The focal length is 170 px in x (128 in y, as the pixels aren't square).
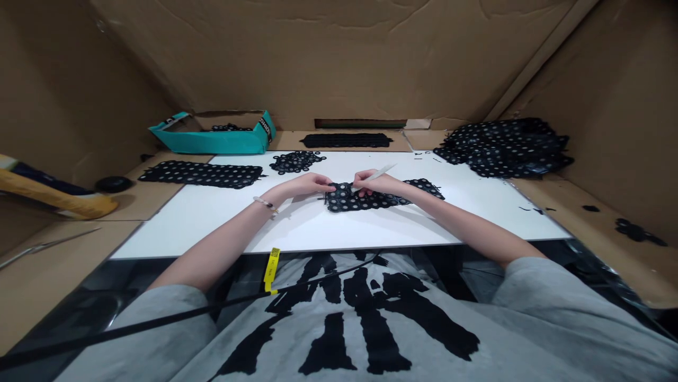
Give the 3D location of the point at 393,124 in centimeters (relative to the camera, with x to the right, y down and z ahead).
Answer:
(20.2, -35.7, 71.0)

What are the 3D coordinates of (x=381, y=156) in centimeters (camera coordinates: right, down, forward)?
(11.9, -14.5, 56.7)

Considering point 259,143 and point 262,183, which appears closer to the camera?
point 262,183

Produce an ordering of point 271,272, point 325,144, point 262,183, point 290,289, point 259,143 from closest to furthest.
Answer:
point 271,272 → point 290,289 → point 262,183 → point 259,143 → point 325,144

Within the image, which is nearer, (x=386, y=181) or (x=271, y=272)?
(x=271, y=272)

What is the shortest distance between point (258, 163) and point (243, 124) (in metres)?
0.25

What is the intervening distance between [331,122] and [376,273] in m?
0.67

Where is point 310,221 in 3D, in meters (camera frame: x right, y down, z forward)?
(-0.073, 0.090, 0.358)

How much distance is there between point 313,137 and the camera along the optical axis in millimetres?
621

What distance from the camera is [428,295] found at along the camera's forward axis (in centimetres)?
24.2

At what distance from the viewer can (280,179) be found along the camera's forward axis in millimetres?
468

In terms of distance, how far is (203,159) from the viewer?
0.52 meters

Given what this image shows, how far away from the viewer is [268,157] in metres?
0.54

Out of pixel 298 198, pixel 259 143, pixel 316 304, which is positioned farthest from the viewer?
pixel 259 143

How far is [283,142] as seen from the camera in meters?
0.61

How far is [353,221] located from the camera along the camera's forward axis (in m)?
0.36

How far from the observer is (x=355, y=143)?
0.59m

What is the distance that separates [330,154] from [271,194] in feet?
0.99

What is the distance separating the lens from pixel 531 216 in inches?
15.08

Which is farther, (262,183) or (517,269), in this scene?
(262,183)

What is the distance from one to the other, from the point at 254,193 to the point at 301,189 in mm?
160

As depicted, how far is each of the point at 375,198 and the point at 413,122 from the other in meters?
0.62

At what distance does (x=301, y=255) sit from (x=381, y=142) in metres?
0.53
